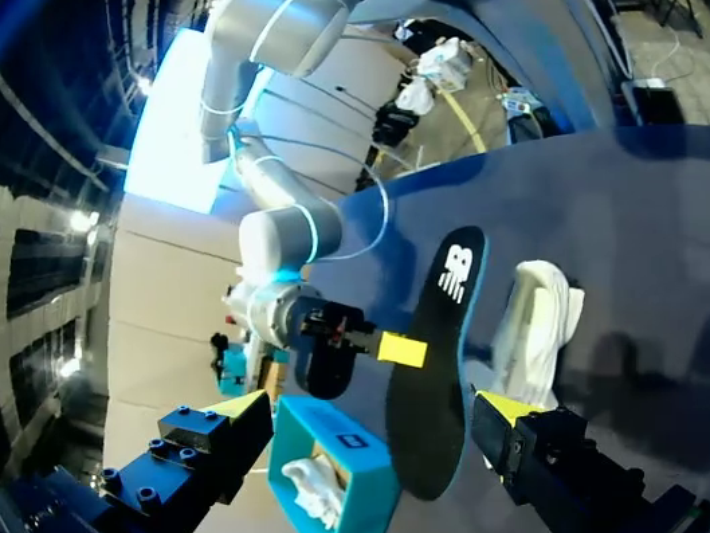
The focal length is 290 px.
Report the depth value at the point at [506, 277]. Depth: 42 cm.
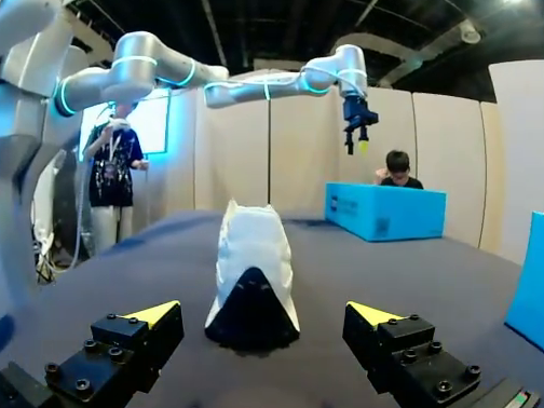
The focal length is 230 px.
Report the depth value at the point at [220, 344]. Depth: 18 cm.
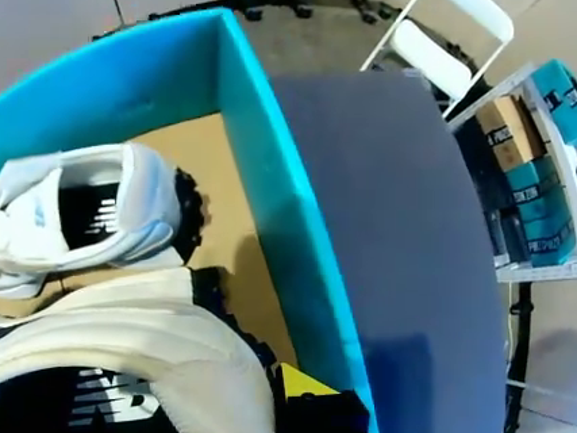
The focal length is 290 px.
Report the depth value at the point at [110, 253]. Depth: 15 cm.
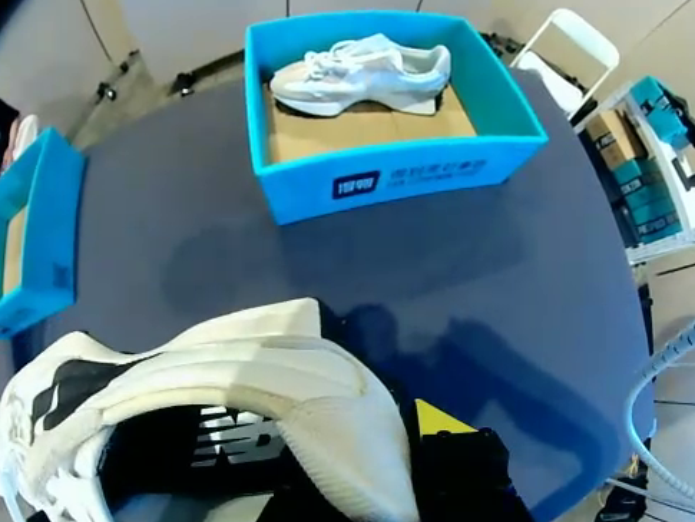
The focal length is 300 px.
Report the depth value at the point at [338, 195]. Depth: 37 cm.
